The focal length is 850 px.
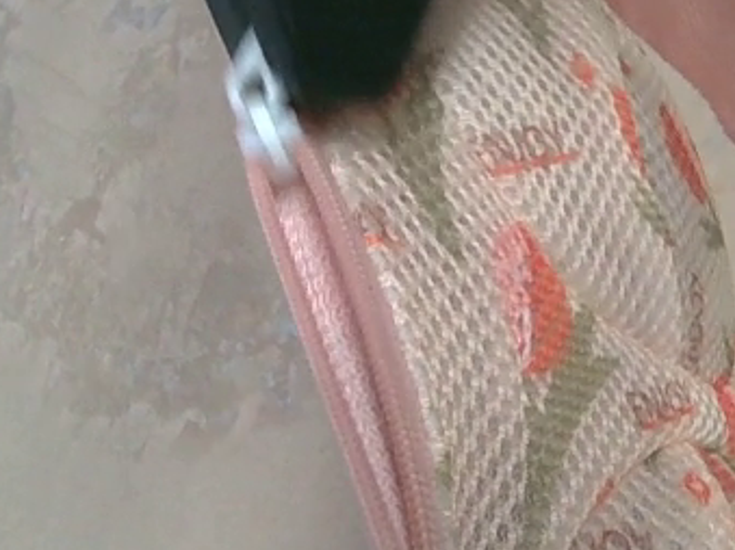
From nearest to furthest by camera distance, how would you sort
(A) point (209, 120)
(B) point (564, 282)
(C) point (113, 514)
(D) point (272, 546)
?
(B) point (564, 282) → (D) point (272, 546) → (C) point (113, 514) → (A) point (209, 120)

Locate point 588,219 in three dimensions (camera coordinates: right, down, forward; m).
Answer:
(0.033, -0.008, 0.127)

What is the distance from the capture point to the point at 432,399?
9.7 centimetres

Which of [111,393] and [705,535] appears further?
[111,393]

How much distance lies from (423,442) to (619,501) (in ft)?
0.12

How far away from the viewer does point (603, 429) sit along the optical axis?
113 mm

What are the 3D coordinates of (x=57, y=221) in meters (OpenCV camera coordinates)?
(-0.170, -0.028, 0.479)

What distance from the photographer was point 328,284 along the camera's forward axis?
0.315ft

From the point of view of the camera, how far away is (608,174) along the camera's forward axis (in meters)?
0.13

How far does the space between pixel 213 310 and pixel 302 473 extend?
9.6 cm

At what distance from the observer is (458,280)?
0.11 meters

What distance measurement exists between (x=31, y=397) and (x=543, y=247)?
1.219 feet

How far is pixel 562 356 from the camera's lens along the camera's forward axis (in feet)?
0.37

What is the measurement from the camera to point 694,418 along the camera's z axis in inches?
4.98

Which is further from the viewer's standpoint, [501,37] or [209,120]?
[209,120]

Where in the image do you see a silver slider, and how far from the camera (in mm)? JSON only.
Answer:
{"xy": [261, 109], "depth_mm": 104}

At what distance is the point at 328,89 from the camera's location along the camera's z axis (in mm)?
102

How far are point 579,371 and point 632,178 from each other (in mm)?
38
